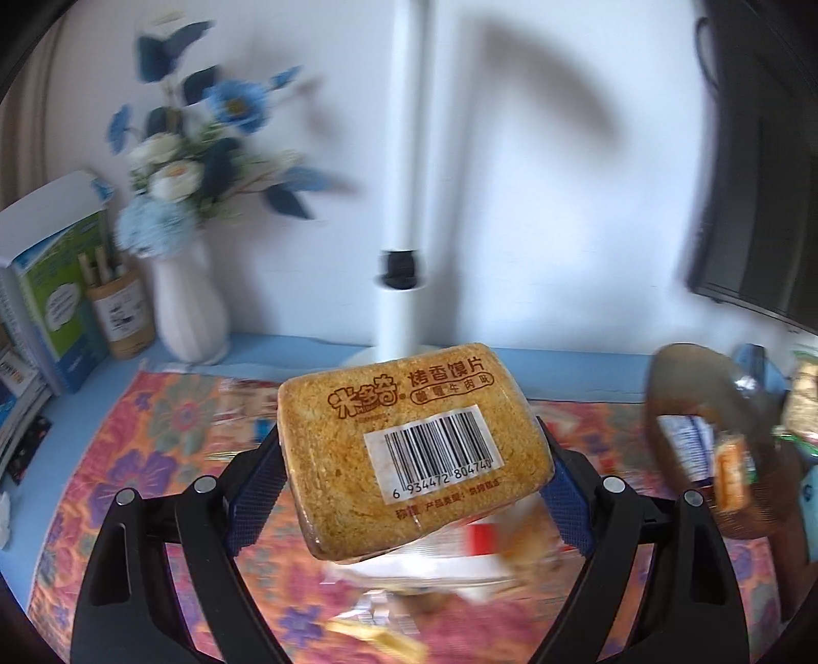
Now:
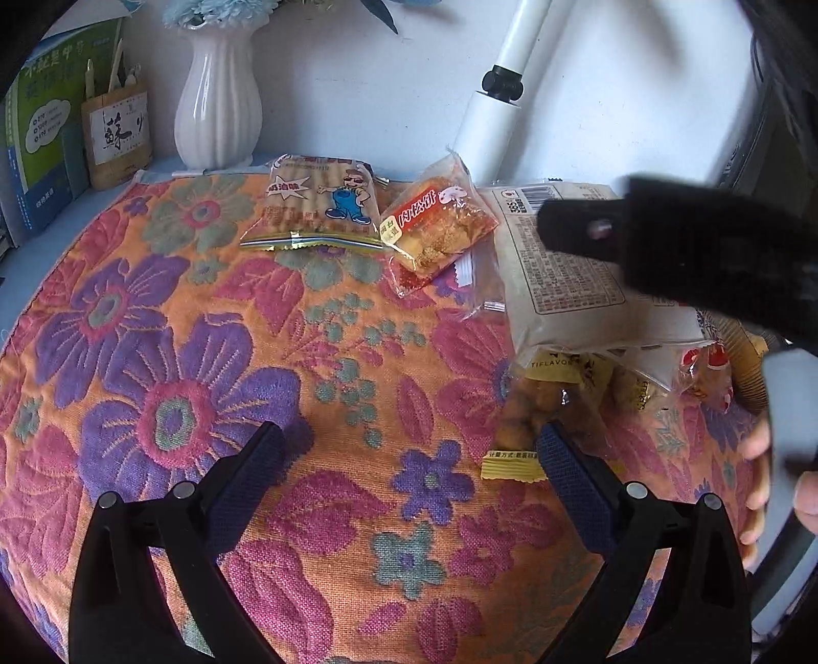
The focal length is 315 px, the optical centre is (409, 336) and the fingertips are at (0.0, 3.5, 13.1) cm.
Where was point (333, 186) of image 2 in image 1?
[256, 415]
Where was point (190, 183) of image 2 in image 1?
[178, 382]
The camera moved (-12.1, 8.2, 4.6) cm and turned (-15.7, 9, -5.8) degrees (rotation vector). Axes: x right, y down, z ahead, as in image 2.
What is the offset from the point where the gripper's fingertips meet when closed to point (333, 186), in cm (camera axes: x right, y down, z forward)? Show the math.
Match in image 1: (256, 415)
Lens distortion: too large to triangulate
Estimated depth ~ 17.9 cm
Right of the camera ~ -4.8 cm
Down from the camera ~ -9.5 cm
From the fingertips = (right, down, depth) - fingertips = (-4.8, -9.5, 17.9) - (0.0, 3.5, 13.1) = (-4.8, -13.0, 4.8) cm
Would the fingertips close on that exact spot? no
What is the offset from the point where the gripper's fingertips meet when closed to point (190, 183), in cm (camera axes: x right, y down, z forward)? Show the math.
Match in image 1: (178, 382)
Lens distortion: too large to triangulate
Estimated depth ~ 20.1 cm
Right of the camera ~ -19.0 cm
Down from the camera ~ -13.3 cm
From the fingertips = (right, down, depth) - fingertips = (-19.0, -13.3, 20.1) - (0.0, 3.5, 13.1) = (-19.0, -16.8, 7.0) cm
Would the fingertips close on that exact spot? no
